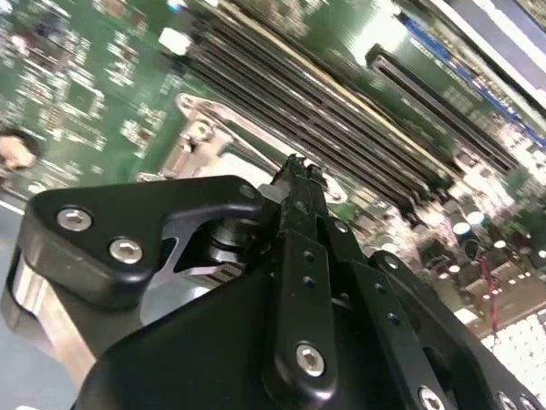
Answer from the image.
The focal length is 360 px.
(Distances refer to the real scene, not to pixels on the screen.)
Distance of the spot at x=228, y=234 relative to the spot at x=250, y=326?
4.0 centimeters

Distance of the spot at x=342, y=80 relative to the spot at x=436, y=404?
13.5 centimeters

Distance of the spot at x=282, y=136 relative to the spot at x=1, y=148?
15.3 centimeters

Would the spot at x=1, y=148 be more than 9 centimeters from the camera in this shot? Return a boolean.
true

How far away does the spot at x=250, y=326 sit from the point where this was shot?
7.2 centimeters

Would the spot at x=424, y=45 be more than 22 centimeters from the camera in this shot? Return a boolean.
false

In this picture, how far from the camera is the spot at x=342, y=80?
16.3 centimeters

